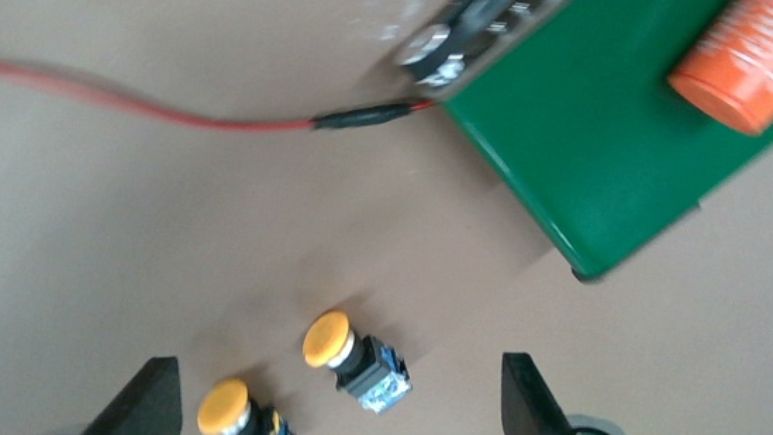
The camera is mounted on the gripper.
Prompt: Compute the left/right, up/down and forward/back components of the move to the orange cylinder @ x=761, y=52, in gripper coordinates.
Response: The hand-frame displacement from the fingertips to the orange cylinder @ x=761, y=52 is 0.187 metres right, 0.104 metres up and 0.096 metres forward.

